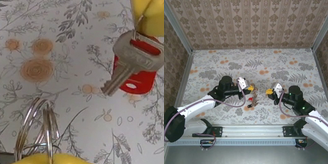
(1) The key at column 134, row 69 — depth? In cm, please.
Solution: 16.1 centimeters
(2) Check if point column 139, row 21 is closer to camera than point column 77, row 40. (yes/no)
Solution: Yes
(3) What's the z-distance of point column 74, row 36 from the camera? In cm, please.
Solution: 42.5 centimeters
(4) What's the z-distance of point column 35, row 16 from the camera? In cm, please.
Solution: 45.2 centimeters
